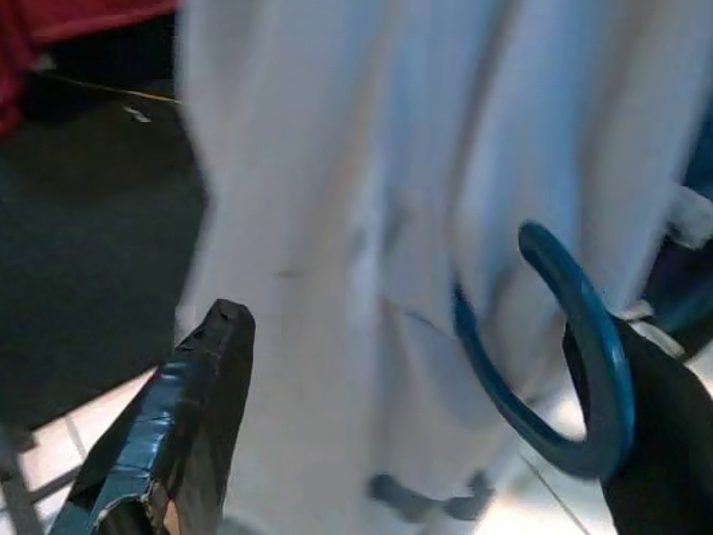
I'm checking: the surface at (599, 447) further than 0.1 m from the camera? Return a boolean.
False
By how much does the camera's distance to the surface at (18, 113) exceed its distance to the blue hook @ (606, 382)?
0.967 m.
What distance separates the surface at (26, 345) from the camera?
0.858 m.
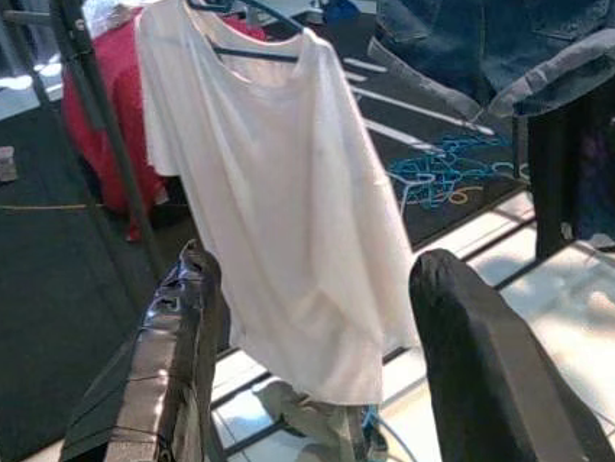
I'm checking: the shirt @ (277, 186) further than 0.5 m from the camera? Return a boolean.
True
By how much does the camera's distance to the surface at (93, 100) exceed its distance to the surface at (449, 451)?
0.539 m.
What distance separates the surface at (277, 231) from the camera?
0.790 m.
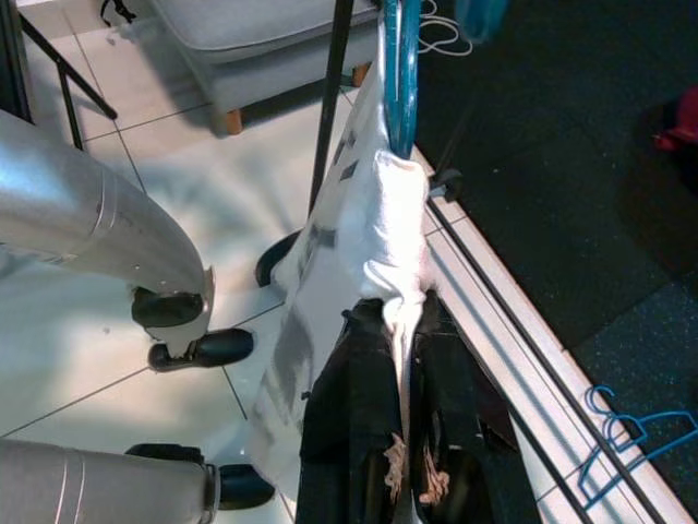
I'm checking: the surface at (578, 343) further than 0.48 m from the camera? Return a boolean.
True
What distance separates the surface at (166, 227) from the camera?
0.438 m.
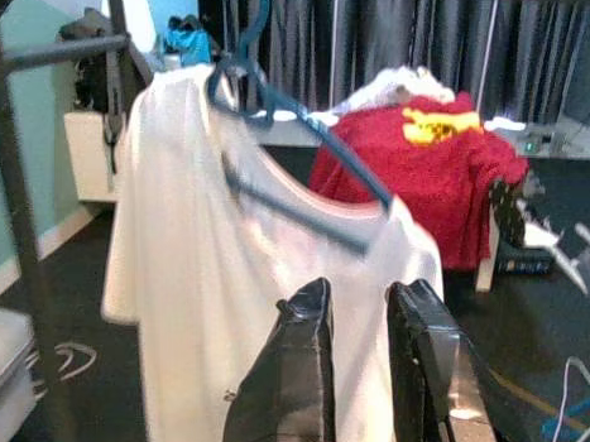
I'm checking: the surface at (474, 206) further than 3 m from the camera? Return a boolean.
False
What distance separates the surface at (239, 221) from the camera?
0.363 m.
